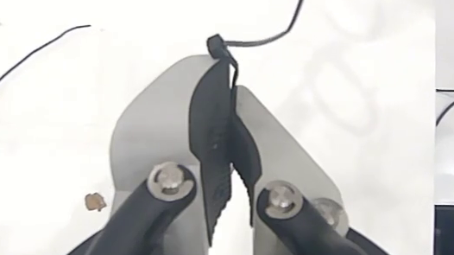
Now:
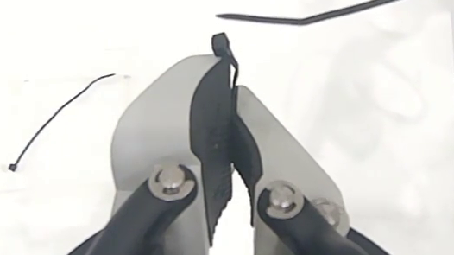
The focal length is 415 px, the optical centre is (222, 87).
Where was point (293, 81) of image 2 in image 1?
[275, 52]
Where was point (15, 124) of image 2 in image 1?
out of view
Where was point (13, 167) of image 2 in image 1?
out of view
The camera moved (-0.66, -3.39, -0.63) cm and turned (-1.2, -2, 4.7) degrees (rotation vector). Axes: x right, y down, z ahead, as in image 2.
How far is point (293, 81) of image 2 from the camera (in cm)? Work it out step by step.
Same point in image 1: (275, 52)
Lens distortion: small
With the camera's turn undone = (275, 52) rotated by (1.2, 2, -4.7) degrees = (286, 38)
Parallax in y = 38 - 81 = -43 px
Pixels from centre = 38 - 87 = -49 px
Depth = (focal length · move down - pixels from centre · move ahead) / parallax = (415 · (-3.39) - (-49) · (-0.63)) / (-43) = (-1406.85 - 30.87) / (-43) = -1437.72 / (-43) = 33.4 cm
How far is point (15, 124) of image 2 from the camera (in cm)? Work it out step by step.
Same point in image 1: out of view, so can't triangulate
Depth ≈ 29.4 cm
